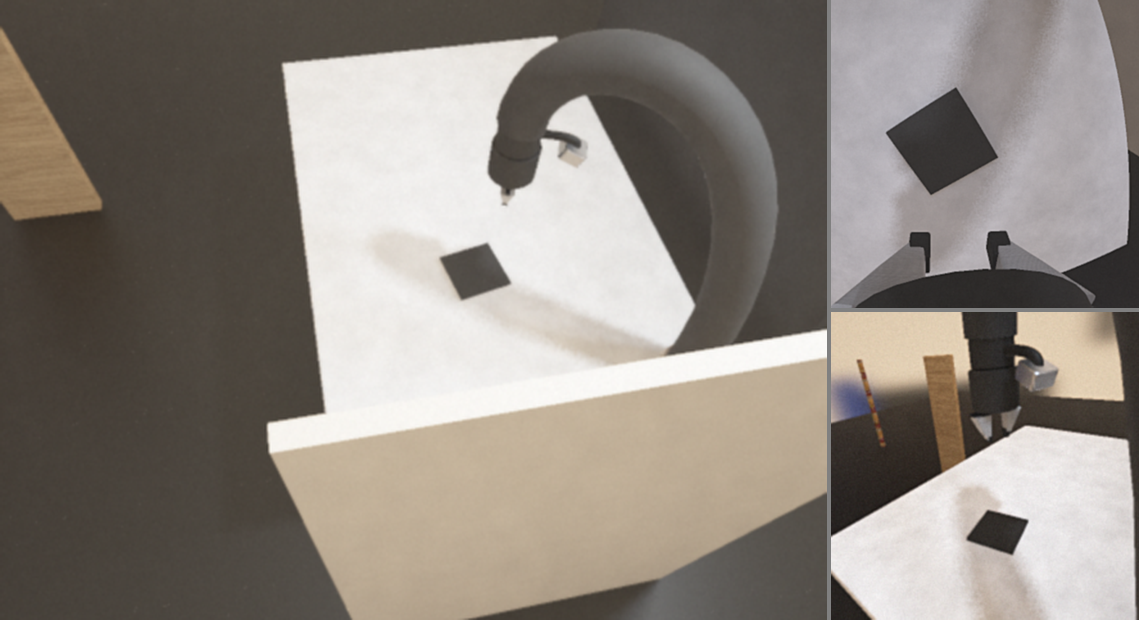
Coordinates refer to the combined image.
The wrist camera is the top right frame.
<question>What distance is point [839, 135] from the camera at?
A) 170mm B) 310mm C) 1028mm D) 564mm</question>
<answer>B</answer>
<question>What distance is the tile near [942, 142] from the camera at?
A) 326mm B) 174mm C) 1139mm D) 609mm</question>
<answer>A</answer>
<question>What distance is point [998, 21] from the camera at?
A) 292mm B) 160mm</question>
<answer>A</answer>
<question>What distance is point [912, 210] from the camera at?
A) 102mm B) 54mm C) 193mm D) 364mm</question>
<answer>D</answer>
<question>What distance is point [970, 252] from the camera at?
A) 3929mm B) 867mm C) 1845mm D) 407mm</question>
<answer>D</answer>
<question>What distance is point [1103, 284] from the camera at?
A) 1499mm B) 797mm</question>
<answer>A</answer>
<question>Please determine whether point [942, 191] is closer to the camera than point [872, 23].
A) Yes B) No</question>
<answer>B</answer>
